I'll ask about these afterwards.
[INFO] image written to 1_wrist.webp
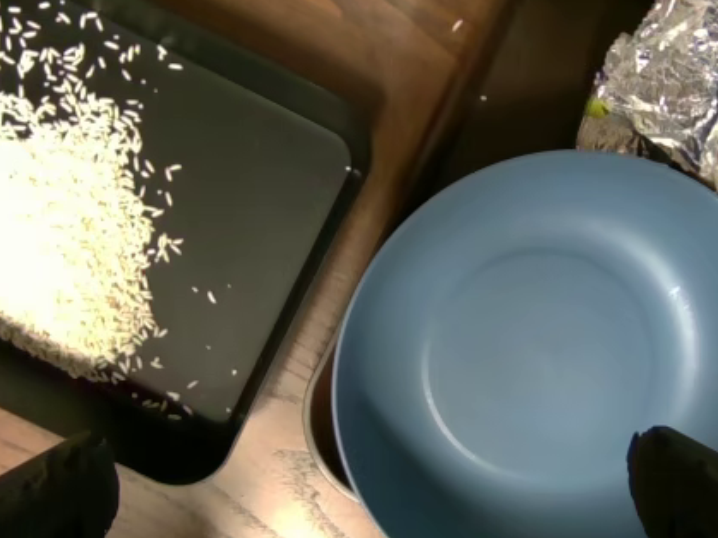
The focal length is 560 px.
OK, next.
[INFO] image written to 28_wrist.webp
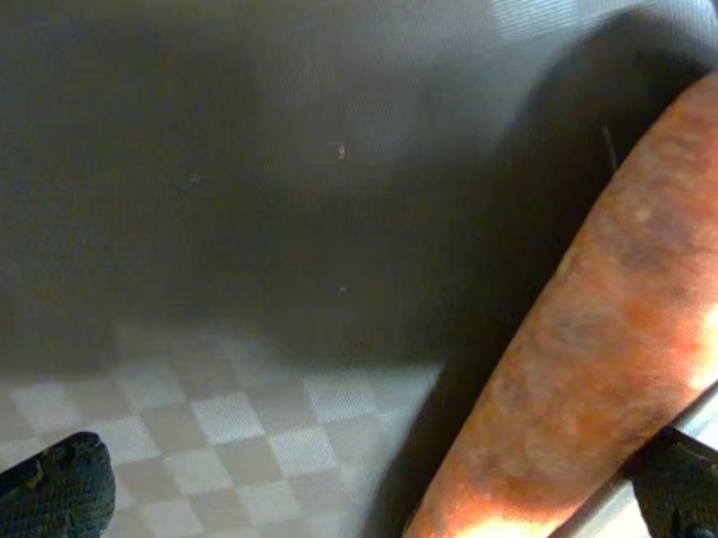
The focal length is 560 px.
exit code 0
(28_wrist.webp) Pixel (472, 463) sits 10.1 cm from the camera.
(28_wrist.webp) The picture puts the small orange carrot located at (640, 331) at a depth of 8.0 cm.
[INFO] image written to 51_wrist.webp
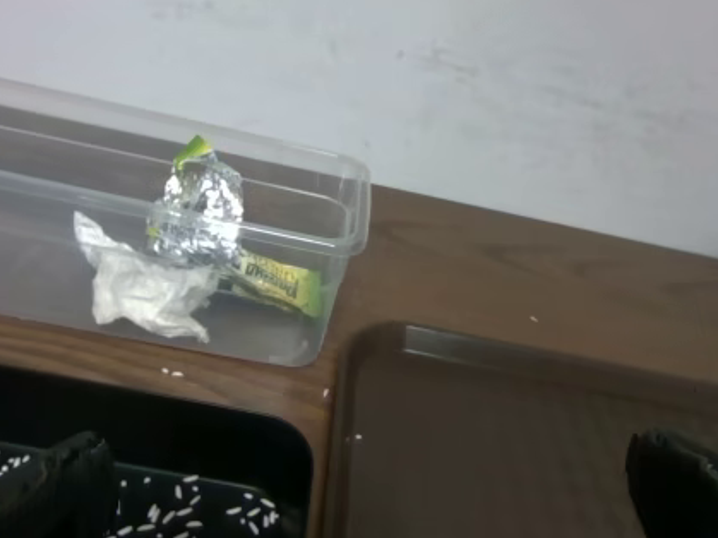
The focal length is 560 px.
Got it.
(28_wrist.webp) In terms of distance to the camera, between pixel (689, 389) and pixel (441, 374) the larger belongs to pixel (441, 374).
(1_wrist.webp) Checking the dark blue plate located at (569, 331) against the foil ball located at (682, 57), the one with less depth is the foil ball.
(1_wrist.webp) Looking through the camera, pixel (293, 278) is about 27.7 cm away.
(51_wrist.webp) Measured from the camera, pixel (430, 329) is 39.0 cm away.
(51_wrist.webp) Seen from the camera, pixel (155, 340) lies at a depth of 34.0 cm.
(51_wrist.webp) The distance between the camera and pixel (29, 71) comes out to 56.7 cm.
